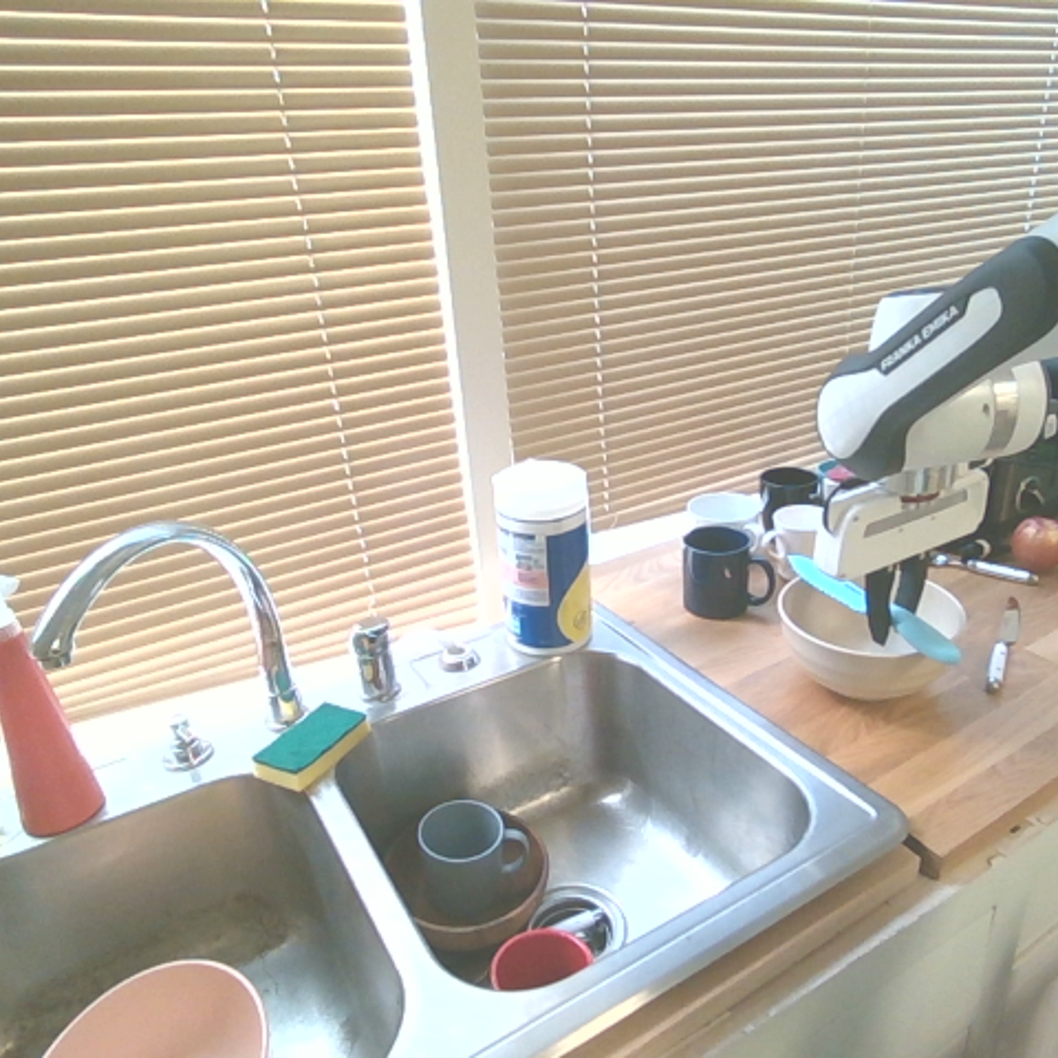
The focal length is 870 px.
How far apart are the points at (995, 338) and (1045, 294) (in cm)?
3.9
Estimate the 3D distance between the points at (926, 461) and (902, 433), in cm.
5.2
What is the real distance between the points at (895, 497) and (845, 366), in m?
0.185
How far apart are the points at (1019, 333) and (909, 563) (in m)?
0.384
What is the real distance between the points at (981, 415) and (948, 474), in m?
0.138
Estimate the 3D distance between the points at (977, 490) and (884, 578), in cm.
12.7
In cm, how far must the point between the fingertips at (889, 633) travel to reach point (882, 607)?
5.1
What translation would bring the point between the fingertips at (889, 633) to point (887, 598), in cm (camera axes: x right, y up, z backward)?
-1.7, 3.9, 4.0
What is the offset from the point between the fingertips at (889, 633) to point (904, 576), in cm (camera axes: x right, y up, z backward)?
0.6, 6.0, 2.5
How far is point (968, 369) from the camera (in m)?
0.555
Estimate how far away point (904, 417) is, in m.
0.618
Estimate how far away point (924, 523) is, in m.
0.836
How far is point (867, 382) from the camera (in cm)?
64.3
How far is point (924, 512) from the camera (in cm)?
83.5
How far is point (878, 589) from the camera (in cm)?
85.7
